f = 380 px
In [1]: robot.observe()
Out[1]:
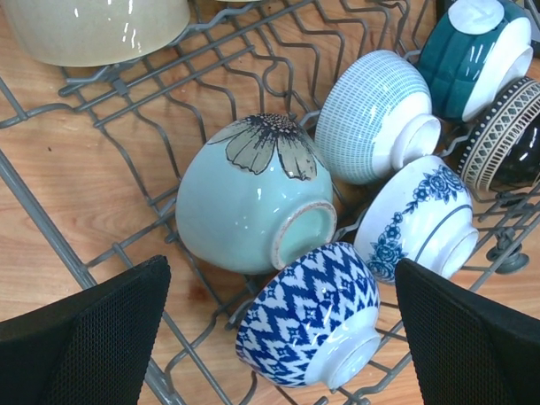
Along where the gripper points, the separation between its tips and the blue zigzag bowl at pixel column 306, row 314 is 2.1 centimetres.
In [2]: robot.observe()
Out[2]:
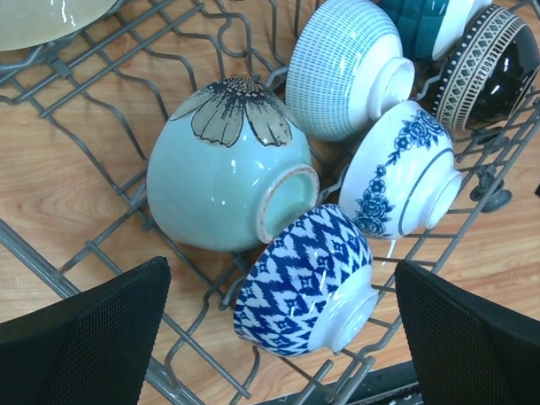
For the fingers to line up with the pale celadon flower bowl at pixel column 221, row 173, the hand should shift 3.2 centimetres to the left.
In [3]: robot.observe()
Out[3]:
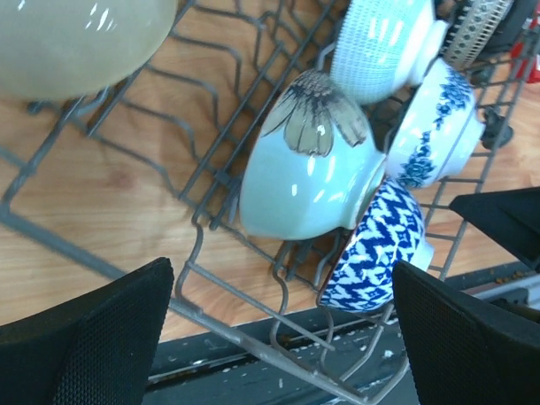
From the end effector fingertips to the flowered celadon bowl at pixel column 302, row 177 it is 8.0 centimetres.
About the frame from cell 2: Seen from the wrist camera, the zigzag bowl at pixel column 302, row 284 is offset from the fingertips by 1.2 centimetres to the right.
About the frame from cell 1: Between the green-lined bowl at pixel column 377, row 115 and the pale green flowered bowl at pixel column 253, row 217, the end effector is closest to the pale green flowered bowl.
